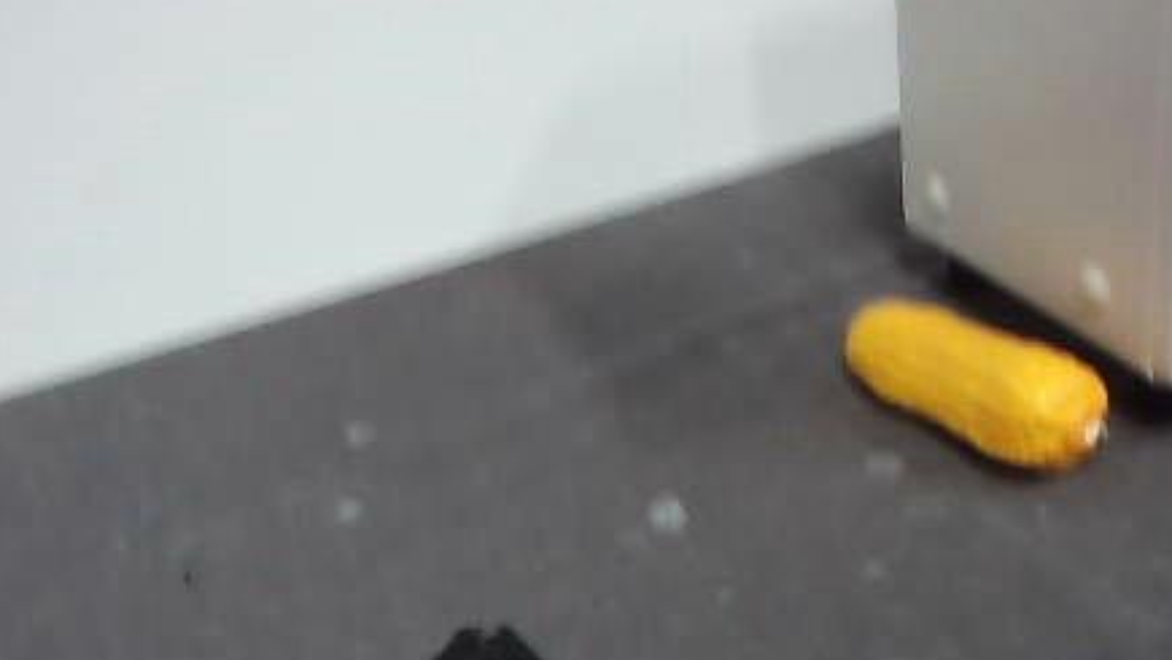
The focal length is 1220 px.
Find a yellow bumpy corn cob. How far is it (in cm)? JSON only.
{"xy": [1022, 400], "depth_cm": 45.6}
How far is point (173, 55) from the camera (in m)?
0.698
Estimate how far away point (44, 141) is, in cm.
69.6
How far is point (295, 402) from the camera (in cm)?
66.3
